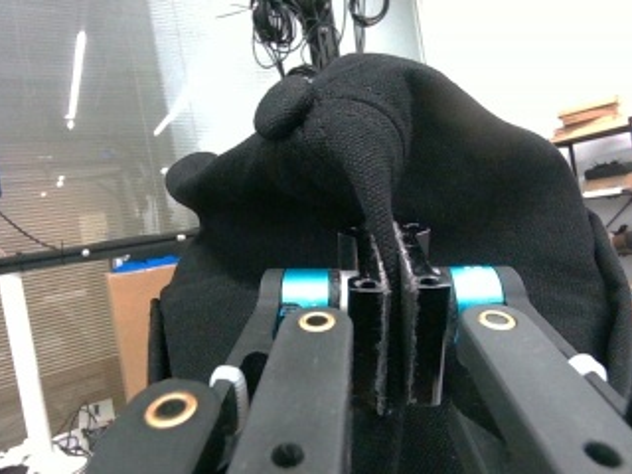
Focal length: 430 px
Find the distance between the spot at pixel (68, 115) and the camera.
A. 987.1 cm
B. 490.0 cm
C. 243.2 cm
C.

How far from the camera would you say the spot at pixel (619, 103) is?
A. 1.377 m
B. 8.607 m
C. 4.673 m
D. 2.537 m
D.

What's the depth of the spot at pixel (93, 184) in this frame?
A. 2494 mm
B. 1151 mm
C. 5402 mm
A.

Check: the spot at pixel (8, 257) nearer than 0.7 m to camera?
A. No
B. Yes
A.

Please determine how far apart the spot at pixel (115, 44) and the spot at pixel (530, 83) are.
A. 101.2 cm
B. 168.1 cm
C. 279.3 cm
C.

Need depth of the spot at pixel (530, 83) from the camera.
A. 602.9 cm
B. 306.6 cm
B.

